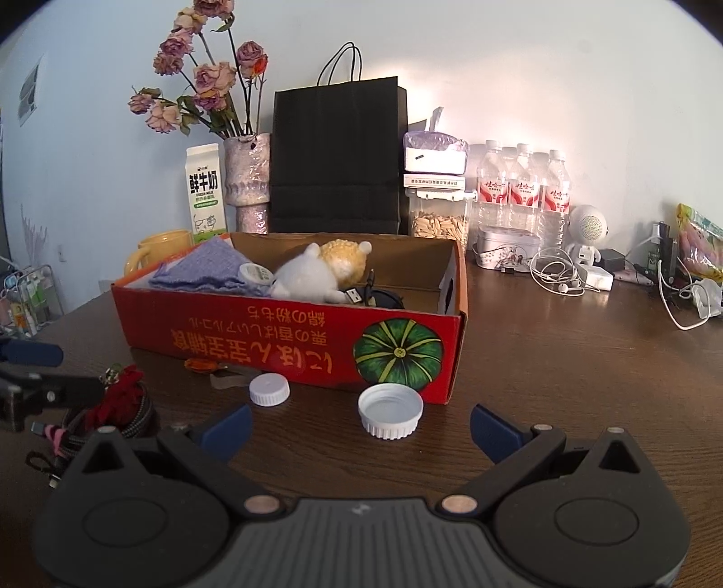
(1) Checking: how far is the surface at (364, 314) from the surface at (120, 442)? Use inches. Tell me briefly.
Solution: Somewhere around 6.3 in.
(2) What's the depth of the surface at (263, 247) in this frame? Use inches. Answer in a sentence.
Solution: It's 17.9 in away.
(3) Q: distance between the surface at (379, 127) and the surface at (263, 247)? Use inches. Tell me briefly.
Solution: Approximately 11.2 in.
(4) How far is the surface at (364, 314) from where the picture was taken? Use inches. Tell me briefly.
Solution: Around 8.2 in.
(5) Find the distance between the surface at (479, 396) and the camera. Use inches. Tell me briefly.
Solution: Roughly 9.4 in.
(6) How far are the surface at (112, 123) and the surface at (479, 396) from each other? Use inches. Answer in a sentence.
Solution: I'd say 51.2 in.
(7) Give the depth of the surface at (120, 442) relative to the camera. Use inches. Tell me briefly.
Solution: Approximately 2.7 in.
